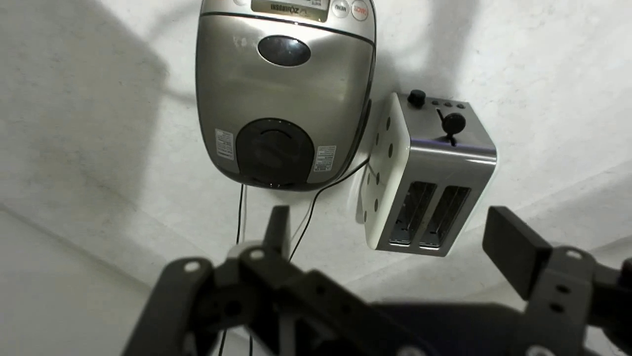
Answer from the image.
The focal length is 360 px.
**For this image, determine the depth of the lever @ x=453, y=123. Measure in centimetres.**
51.1 cm

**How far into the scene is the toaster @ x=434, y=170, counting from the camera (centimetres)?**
52.2 cm

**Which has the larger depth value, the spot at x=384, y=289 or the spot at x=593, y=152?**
the spot at x=384, y=289

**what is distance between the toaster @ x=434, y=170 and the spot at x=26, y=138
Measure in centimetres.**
77.7 cm

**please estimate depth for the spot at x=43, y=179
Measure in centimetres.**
71.7 cm

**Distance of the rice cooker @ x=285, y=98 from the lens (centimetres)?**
43.0 cm

